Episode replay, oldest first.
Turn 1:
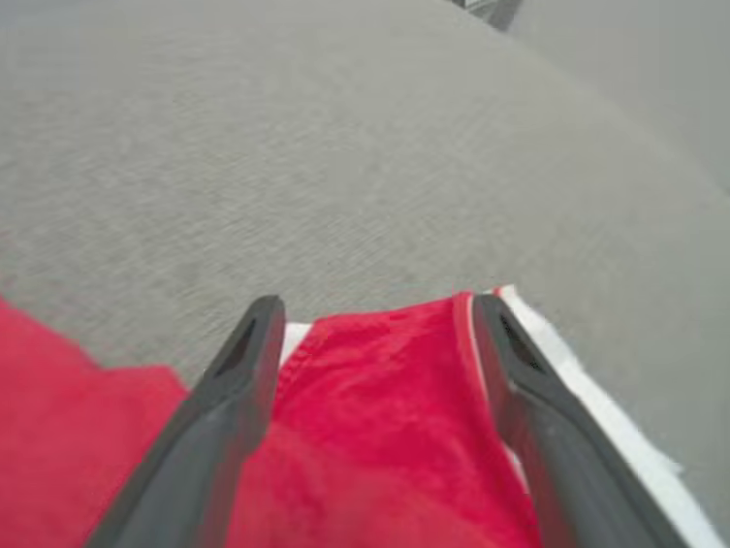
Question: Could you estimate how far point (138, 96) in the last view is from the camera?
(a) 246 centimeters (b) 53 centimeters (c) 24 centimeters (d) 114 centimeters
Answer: (c) 24 centimeters

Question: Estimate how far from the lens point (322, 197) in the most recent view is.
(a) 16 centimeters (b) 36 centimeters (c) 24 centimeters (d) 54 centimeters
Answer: (c) 24 centimeters

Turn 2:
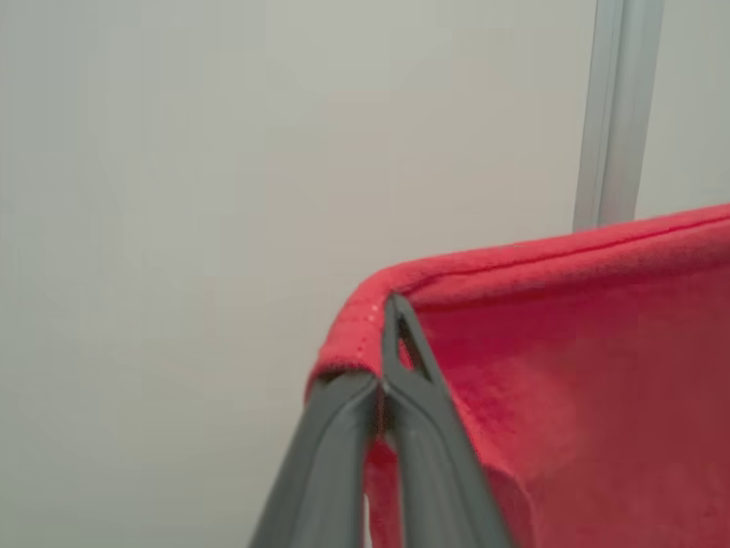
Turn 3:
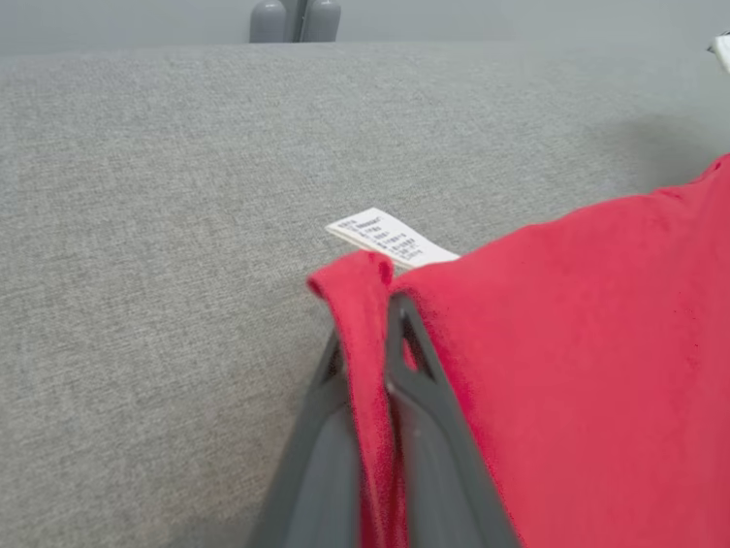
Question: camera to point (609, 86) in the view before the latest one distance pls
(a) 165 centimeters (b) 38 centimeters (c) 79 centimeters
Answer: (b) 38 centimeters

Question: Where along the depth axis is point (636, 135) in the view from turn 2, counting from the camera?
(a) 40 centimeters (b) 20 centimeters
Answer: (a) 40 centimeters

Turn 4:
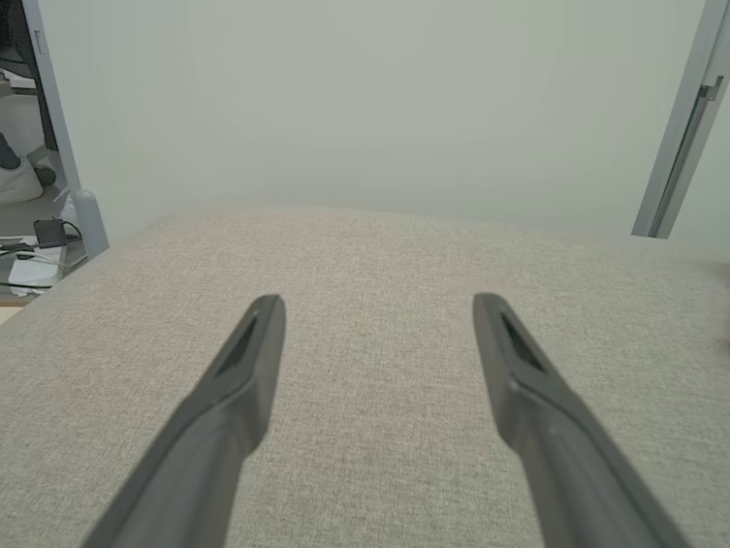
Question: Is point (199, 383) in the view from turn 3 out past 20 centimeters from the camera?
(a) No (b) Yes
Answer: (a) No

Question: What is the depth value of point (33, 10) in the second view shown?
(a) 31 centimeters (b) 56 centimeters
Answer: (a) 31 centimeters

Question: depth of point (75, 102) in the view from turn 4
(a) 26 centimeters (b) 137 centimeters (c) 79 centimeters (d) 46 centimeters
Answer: (c) 79 centimeters

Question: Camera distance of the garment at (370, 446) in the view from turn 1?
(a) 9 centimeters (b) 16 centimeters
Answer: (b) 16 centimeters

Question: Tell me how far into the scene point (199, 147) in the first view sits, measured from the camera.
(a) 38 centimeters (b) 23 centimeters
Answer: (b) 23 centimeters

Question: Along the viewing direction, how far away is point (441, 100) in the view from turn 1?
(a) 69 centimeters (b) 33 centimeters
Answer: (b) 33 centimeters

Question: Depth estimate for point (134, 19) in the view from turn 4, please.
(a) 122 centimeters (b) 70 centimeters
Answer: (b) 70 centimeters

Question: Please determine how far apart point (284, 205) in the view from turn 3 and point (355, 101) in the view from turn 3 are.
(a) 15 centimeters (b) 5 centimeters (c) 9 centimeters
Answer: (c) 9 centimeters

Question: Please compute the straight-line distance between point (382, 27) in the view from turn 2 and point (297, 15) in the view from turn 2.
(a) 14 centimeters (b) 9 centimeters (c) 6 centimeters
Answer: (c) 6 centimeters

